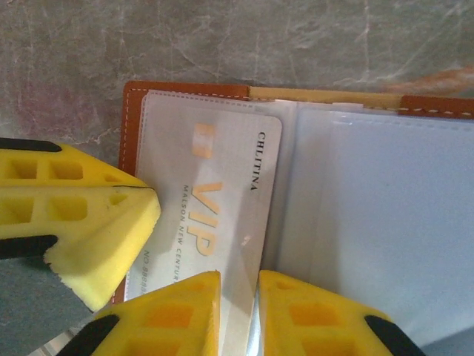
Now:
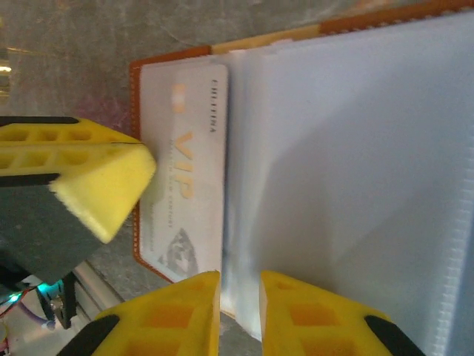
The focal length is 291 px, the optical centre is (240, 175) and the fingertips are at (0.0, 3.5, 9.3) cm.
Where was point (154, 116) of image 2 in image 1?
[162, 153]
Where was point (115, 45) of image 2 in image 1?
[104, 50]
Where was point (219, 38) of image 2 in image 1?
[249, 74]
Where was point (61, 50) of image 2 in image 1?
[24, 38]
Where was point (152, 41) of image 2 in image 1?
[158, 56]
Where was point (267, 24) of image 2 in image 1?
[313, 72]
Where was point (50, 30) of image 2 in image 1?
[11, 10]
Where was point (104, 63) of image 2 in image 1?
[85, 66]
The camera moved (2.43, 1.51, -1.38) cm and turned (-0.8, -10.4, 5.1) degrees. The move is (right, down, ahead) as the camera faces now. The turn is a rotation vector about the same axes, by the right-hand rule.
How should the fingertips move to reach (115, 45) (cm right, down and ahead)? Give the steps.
Same point in image 1: (104, 50)
Lens distortion: small
With the camera's turn undone = (104, 50) rotated by (0.8, 10.4, -5.1) degrees = (154, 63)
Parallax in x = 154 - 115 = 39 px
Pixels from centre = 154 - 240 = -86 px
Depth = (focal length * move right - pixels from centre * move ahead) / parallax = (291 * 2.43 - (-86) * (-1.38)) / 39 = (707.13 - 118.68) / 39 = 588.45 / 39 = 15.1 cm
Right of the camera = (x - centre x) * depth / focal length = (115 - 240) * 15.1 / 291 = -6.5 cm
Down from the camera = (y - centre y) * depth / focal length = (45 - 175) * 15.1 / 291 = -6.7 cm
From the fingertips = (right, down, depth) - fingertips = (-6.5, -6.7, 15.1) - (0.0, 3.5, 9.3) = (-6.5, -10.2, 5.8) cm
Would closing now pinch that exact spot? no
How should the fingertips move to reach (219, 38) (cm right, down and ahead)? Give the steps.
Same point in image 1: (249, 74)
Lens distortion: small
With the camera's turn undone = (249, 74) rotated by (0.8, 10.4, -5.1) degrees = (293, 65)
Parallax in x = 293 - 219 = 74 px
Pixels from centre = 293 - 240 = 53 px
Depth = (focal length * move right - pixels from centre * move ahead) / parallax = (291 * 2.43 - 53 * (-1.38)) / 74 = (707.13 - (-73.14)) / 74 = 780.27 / 74 = 10.5 cm
Right of the camera = (x - centre x) * depth / focal length = (219 - 240) * 10.5 / 291 = -0.8 cm
Down from the camera = (y - centre y) * depth / focal length = (38 - 175) * 10.5 / 291 = -4.9 cm
From the fingertips = (right, down, depth) - fingertips = (-0.8, -4.9, 10.5) - (0.0, 3.5, 9.3) = (-0.8, -8.4, 1.2) cm
Would closing now pinch that exact spot? no
